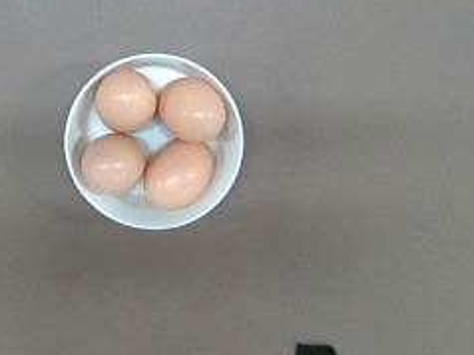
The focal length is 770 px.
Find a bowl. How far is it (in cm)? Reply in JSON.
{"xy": [130, 210], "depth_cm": 53.4}
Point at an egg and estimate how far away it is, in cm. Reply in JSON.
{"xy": [180, 174], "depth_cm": 52.1}
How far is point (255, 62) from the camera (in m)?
0.56
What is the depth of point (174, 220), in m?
0.53
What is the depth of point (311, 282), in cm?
57.5
